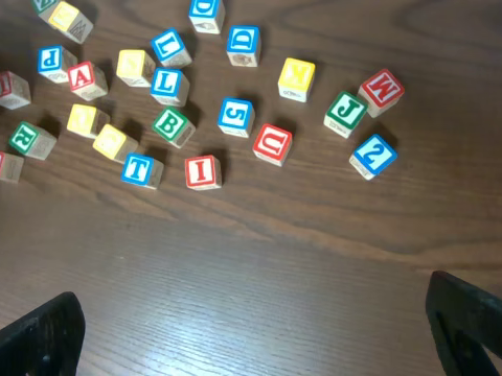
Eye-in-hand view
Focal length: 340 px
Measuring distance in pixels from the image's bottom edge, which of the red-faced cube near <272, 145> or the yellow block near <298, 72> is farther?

The yellow block

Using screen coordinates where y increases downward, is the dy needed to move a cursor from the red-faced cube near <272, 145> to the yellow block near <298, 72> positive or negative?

Negative

